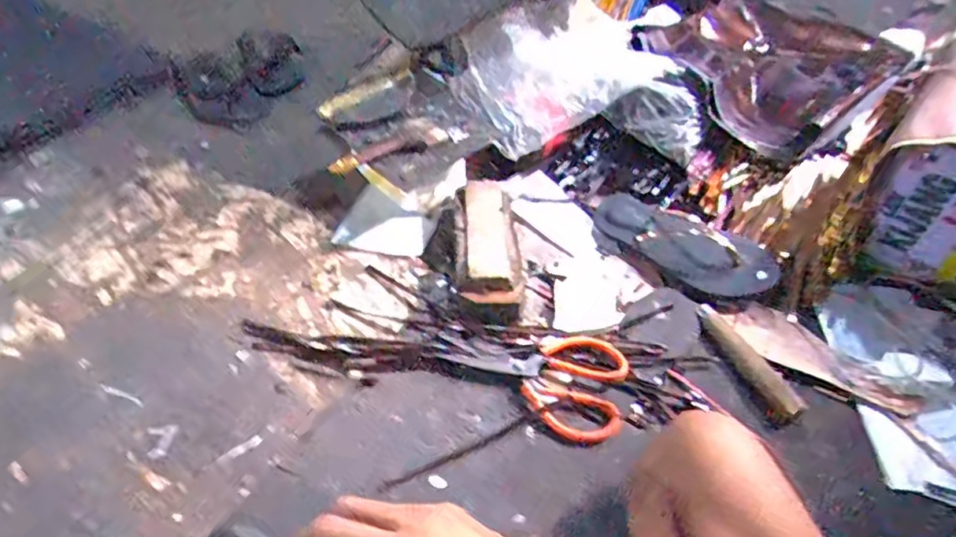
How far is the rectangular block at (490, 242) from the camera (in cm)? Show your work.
Endpoints: (493, 181), (494, 304)
Actual size ≈ 16.4 cm
Apparent size = √((494 - 493)² + (304 - 181)²) = 123 px
Focal length ≈ 600 px
Distance = focal length · actual size / apparent size = 600 · 16.4 / 123 = 80.0 cm
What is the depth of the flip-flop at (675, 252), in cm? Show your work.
Endpoints: (593, 215), (778, 282)
Actual size ≈ 27.0 cm
Apparent size = √((778 - 593)² + (282 - 215)²) = 197 px
Distance = focal length · actual size / apparent size = 600 · 27.0 / 197 = 82.2 cm
